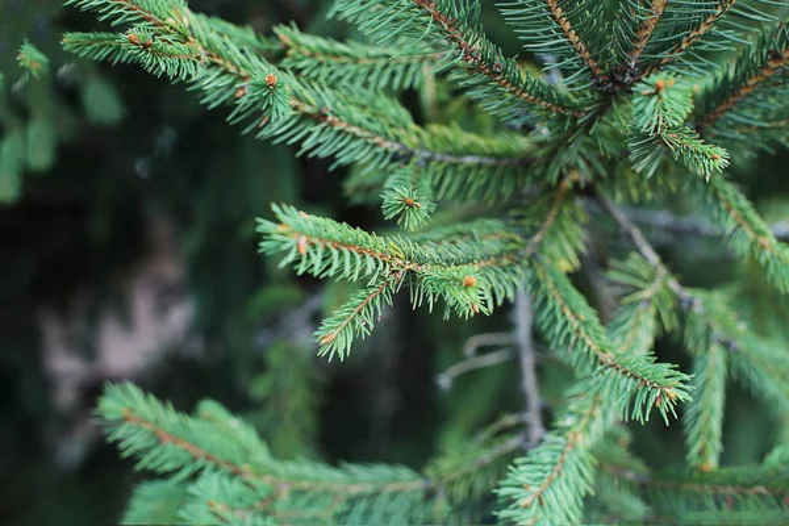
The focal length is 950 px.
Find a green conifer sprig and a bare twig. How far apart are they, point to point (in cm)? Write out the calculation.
Green conifer sprig: pixel (600, 350), depth ≈ 51.2 cm
Bare twig: pixel (529, 367), depth ≈ 68.0 cm
Offset across the image ≈ 3.1 cm
Depth offset = 68.0 - 51.2 = 16.8 cm
Distance = √(offset across the image² + depth offset²) = √(3.1² + 16.8²) = 17.1 cm
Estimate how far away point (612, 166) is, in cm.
54.9
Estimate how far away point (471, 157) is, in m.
0.551
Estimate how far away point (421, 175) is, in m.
0.531
